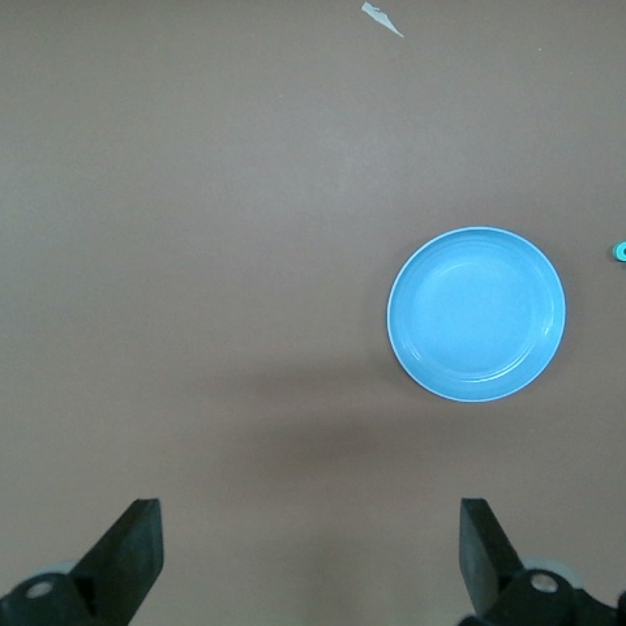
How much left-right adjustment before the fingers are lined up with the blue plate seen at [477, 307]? Right by 16.2 centimetres
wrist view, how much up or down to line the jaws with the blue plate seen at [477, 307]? Up by 3.9 centimetres
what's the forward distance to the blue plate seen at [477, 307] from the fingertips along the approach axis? 41.6 centimetres
